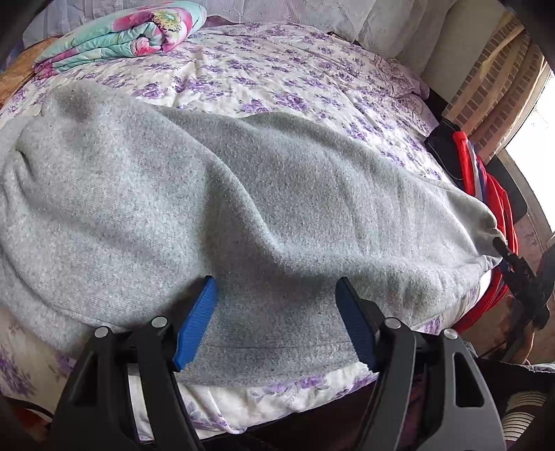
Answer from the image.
Question: Give the depth of pixel column 201, row 215 relative to the camera. Measure in millimetres. Answer in JSON.
Answer: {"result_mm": 119}

Question: the camera and pixel column 159, row 357 less than 33 mm apart? Answer in JSON.
Answer: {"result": false}

Question: Which is nearest the camera out of pixel column 253, row 148 and pixel column 265, row 74? Answer in JSON.
Answer: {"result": "pixel column 253, row 148"}

Question: For pixel column 365, row 206 and pixel column 217, row 316, how much farther from the camera is the first? Measure in millimetres. Answer in JSON.
Answer: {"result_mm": 54}

